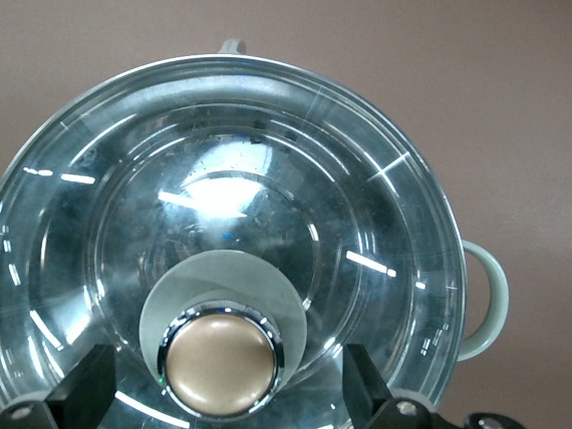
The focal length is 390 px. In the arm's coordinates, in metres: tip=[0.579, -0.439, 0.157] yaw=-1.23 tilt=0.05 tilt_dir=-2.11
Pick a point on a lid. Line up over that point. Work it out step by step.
Lid: at (152, 198)
Where the gripper would land: (229, 352)
Offset right in the image ≈ -0.043 m
Offset up in the image ≈ 0.061 m
Image right, in the arm's axes = (cos(yaw), sin(yaw)) = (cos(-1.23), sin(-1.23)) = (0.334, -0.942)
Image up, in the arm's axes = (-sin(yaw), cos(yaw)) = (0.942, 0.334)
Move = offset right × image right + offset up × image up = -0.043 × (0.334, -0.942) + 0.061 × (0.942, 0.334) = (0.043, 0.061) m
New position = tip + move = (0.579, -0.439) + (0.043, 0.061) = (0.622, -0.378) m
Distance to move = √(0.043² + 0.061²) = 0.075 m
Lined up before the move (within 0.02 m)? 0.075 ≥ 0.02, so no
